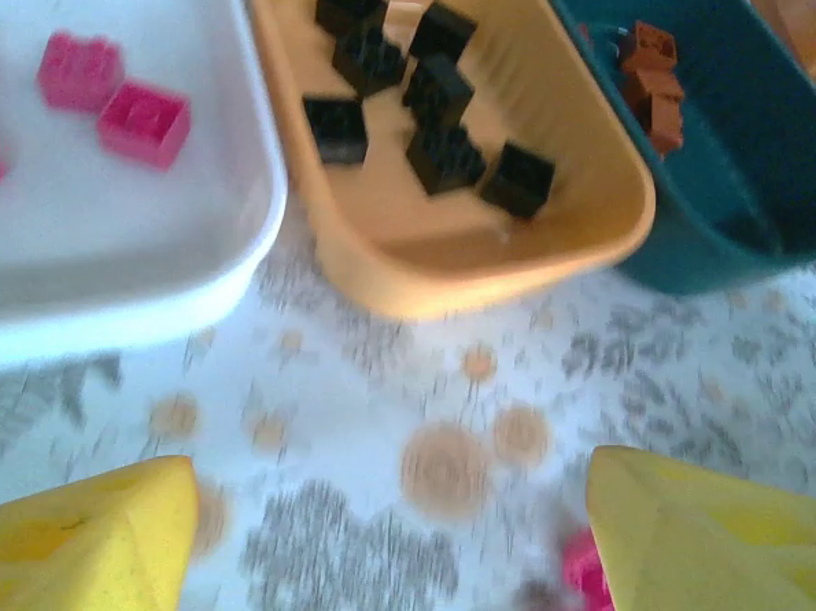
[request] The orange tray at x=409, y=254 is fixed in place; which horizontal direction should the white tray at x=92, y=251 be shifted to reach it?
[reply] right
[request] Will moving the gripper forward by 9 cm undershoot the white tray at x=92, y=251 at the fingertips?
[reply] yes
